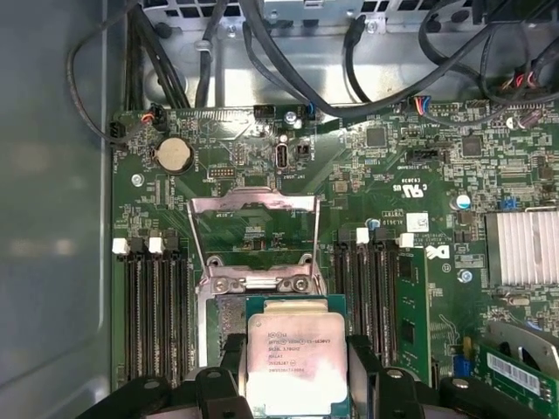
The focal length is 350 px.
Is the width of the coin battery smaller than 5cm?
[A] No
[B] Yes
B

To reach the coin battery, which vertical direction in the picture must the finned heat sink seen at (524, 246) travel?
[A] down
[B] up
B

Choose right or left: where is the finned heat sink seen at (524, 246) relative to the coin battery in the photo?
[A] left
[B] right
B

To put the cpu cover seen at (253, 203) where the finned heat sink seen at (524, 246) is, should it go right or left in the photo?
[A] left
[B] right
B

